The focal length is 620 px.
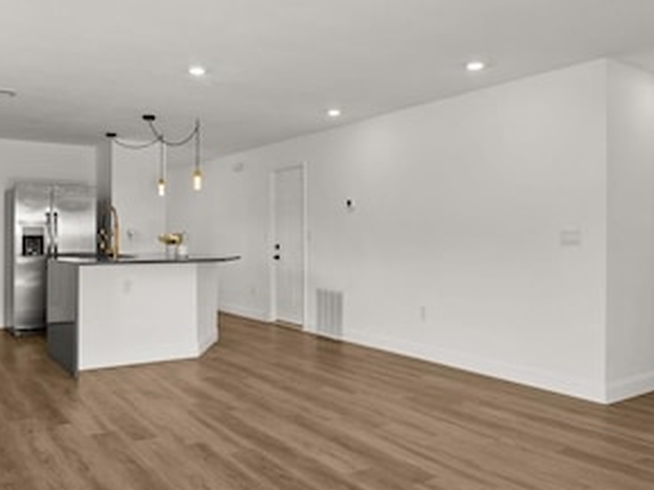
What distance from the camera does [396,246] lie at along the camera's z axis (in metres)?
6.73

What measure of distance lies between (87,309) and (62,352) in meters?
0.65

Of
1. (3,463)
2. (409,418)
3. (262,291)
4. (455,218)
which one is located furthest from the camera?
(262,291)

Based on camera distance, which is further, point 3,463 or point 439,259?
point 439,259

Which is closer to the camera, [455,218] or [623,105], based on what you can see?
[623,105]

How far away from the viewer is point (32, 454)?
3.54m

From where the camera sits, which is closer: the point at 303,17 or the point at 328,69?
the point at 303,17

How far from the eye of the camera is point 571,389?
5059mm

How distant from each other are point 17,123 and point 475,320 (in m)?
5.66

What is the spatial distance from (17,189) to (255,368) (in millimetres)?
4168

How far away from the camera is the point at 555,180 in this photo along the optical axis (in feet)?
17.0

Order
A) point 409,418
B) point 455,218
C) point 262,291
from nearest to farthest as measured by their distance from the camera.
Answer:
point 409,418, point 455,218, point 262,291

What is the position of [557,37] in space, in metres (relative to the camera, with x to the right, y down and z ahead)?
(1.57, -1.43, 4.27)

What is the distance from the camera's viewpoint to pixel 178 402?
184 inches

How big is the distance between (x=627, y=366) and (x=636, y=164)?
1631mm

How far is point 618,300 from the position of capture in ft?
16.3

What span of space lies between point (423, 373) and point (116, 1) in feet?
13.3

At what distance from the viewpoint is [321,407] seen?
4.64 metres

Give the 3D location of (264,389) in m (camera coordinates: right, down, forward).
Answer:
(-0.53, 1.19, 5.13)

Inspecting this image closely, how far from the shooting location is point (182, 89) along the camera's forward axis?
18.3ft

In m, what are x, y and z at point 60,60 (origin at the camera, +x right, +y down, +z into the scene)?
(-2.07, -1.43, 4.61)

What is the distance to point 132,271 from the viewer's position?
5914mm

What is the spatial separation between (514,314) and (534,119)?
1699mm
